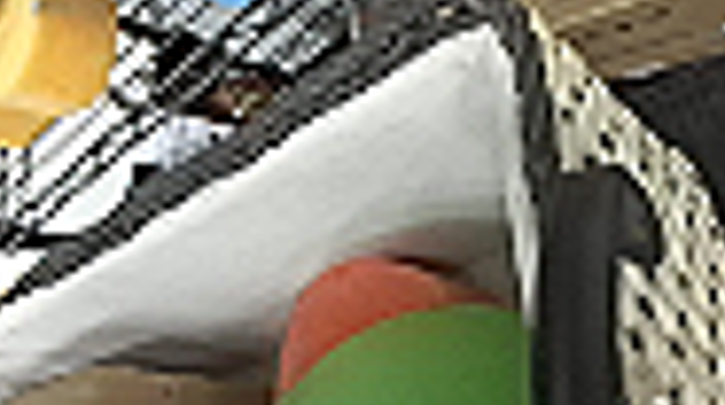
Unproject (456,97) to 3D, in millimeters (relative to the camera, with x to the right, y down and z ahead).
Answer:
(35, -38, 245)

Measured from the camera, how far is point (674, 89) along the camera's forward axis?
1.673 feet

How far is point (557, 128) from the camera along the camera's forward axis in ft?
0.594

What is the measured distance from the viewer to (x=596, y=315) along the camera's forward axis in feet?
0.432

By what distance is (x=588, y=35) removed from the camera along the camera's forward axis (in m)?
0.470

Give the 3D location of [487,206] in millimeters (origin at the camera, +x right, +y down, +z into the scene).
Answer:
(56, 2, 300)

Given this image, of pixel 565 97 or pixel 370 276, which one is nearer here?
pixel 565 97

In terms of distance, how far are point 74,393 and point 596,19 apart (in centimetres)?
39.1

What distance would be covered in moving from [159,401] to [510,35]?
0.288 metres

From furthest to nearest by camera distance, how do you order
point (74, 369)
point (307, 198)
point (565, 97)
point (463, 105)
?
point (74, 369) > point (307, 198) > point (463, 105) > point (565, 97)

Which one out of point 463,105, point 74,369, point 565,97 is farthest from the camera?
point 74,369

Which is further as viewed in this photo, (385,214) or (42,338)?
(42,338)

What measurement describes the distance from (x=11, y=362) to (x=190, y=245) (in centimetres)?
14.6

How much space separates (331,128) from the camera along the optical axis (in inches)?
10.62

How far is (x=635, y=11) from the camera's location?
0.439 metres

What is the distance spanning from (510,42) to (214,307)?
23.7 centimetres

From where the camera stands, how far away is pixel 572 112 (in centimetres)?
19.3

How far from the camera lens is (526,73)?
197 millimetres

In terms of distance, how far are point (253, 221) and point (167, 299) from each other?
8.1 cm

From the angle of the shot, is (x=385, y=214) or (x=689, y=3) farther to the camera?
(x=689, y=3)

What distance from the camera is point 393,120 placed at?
0.261 meters

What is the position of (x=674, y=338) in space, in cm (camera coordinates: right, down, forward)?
(8.1, 3.5, 16.8)

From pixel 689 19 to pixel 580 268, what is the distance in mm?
375
